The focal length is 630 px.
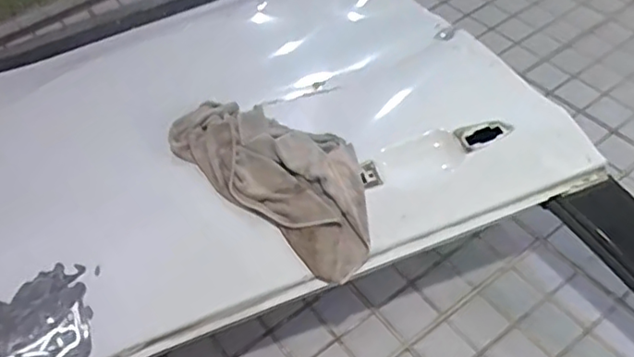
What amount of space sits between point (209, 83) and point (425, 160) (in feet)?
2.53

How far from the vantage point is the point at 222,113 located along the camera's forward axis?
1038 mm

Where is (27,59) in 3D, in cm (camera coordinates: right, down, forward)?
(-62.8, -25.7, 135.5)

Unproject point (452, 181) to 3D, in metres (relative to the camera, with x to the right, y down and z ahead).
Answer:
(0.200, 0.005, 0.923)

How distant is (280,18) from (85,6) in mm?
709

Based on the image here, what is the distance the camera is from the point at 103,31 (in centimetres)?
142.4

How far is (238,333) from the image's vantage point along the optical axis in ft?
3.27

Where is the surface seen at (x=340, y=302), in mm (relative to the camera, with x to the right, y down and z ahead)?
(39, 204, 1029)

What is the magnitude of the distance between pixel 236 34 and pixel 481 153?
75.6 centimetres

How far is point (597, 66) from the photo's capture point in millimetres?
1425

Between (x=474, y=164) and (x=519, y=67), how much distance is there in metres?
0.57

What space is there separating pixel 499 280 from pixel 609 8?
90.9 centimetres

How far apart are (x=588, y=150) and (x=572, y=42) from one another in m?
0.64

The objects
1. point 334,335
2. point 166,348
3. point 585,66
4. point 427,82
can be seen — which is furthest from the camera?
point 585,66

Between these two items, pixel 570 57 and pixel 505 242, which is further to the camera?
pixel 570 57

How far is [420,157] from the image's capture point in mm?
938

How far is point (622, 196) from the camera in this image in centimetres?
91.8

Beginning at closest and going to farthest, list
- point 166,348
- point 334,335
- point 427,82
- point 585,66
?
1. point 166,348
2. point 334,335
3. point 427,82
4. point 585,66

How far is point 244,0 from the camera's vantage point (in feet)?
4.63

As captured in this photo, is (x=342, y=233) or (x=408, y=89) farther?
(x=408, y=89)

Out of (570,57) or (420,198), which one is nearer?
(420,198)

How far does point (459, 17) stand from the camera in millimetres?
1568

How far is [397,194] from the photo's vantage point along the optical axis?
92.3cm
